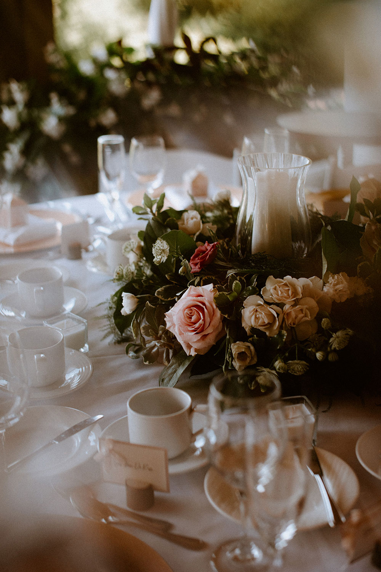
Question: Find the depth of the dinner knife near column 56, row 440. (in cm) Spell it out.
Answer: ninety-two centimetres

Question: What's your best estimate of how long the white plate near column 313, row 496 is in cm? Spell it out.
Answer: seventeen centimetres

Question: Seen from the camera, which is farther off, the glass hurricane vase or the white plate near column 313, row 496?
Answer: the glass hurricane vase

Question: Q: distance between the glass hurricane vase near column 273, row 205 and the dinner knife near column 56, row 440 in cm? Spell it out.
Answer: forty-six centimetres

Question: In the real world, how wide is the glass hurricane vase in cm? Spell it out.
Answer: ten centimetres

Question: How far from the camera would you say the spoon near column 147, row 527 is in cm? Spell it out.
Answer: eighty-two centimetres

